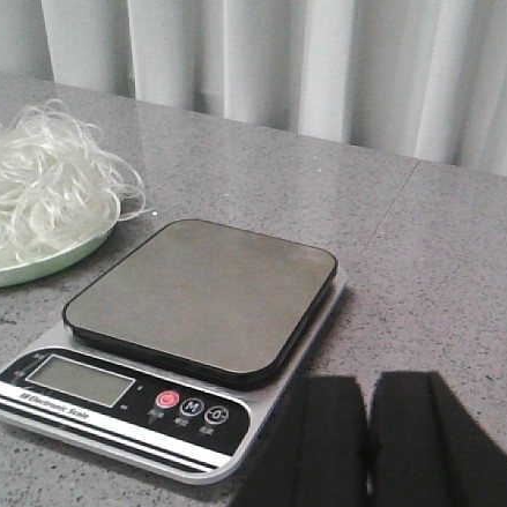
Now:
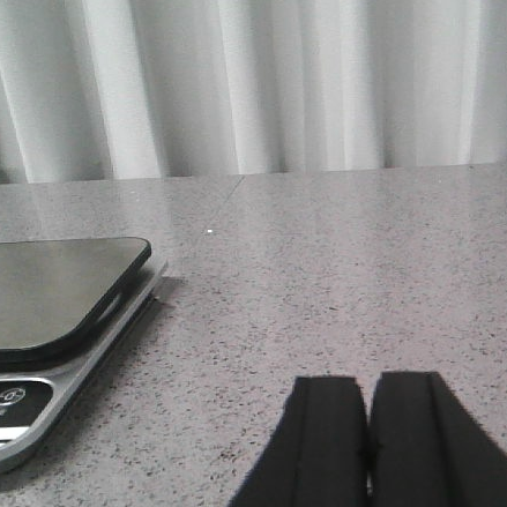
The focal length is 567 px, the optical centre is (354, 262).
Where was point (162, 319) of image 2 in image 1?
[333, 339]
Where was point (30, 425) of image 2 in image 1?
[232, 455]
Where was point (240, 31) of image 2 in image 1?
[458, 19]
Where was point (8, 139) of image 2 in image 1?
[215, 70]
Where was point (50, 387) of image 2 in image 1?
[248, 414]
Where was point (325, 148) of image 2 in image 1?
[506, 149]
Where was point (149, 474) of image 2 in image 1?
out of view
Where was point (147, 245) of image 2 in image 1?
[334, 264]
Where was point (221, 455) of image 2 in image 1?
out of view
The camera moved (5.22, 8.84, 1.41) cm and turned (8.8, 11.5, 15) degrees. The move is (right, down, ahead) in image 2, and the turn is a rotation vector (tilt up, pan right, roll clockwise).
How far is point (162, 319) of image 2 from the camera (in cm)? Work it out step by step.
In image 1: (333, 339)
Lens distortion: small
With the camera's turn undone = (333, 339) rotated by (-8.8, -11.5, -15) degrees = (249, 451)
Shift in y = 451 − 319 = 132 px
Pixels from centre = 451 − 262 = 189 px
Depth = (focal length × move down − pixels from centre × move ahead) / shift = (567 × 8.84 − 189 × 1.41) / 132 = (5012.28 − 266.49) / 132 = 4745.79 / 132 = 36.0 cm
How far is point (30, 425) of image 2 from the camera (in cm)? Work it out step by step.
In image 1: (232, 455)
Lens distortion: small
With the camera's turn undone = (232, 455) rotated by (-8.8, -11.5, -15) degrees = (169, 618)
Shift in y = 618 − 425 = 193 px
Pixels from centre = 618 − 262 = 356 px
Depth = (focal length × move down − pixels from centre × move ahead) / shift = (567 × 8.84 − 356 × 1.41) / 193 = (5012.28 − 501.96) / 193 = 4510.32 / 193 = 23.4 cm
